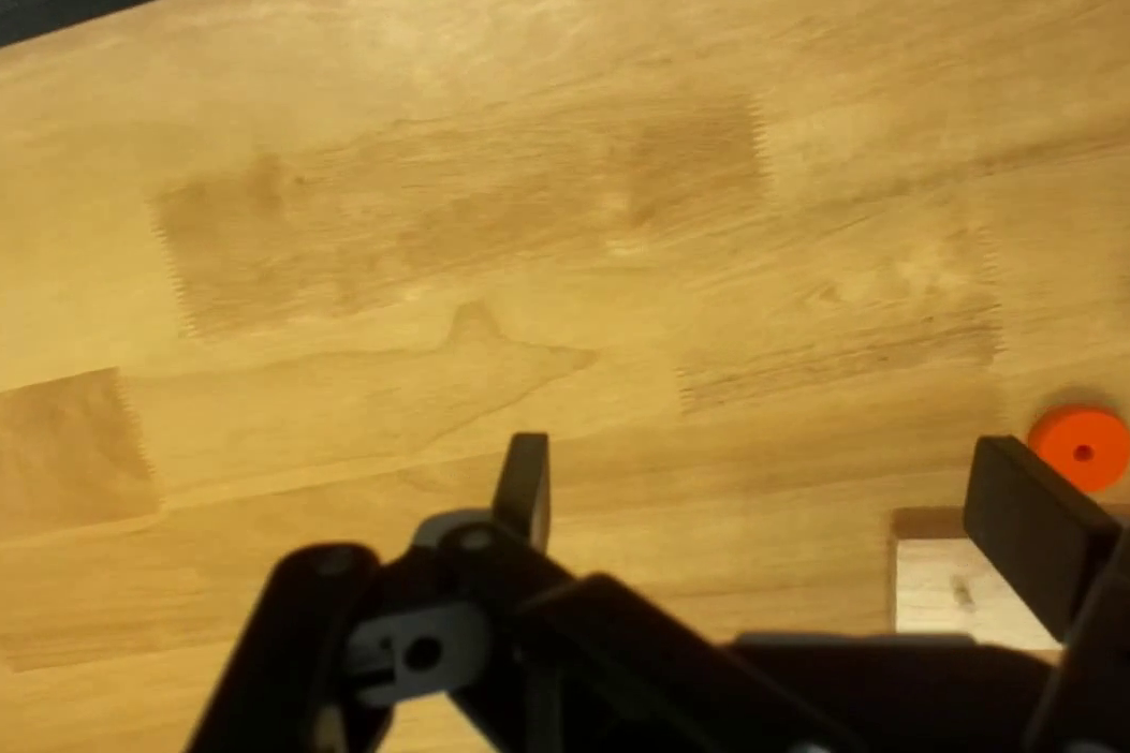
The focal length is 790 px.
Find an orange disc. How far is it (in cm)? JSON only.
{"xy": [1082, 438], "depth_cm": 32.3}
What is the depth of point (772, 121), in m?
0.317
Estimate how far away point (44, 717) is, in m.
0.456
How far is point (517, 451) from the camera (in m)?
0.142
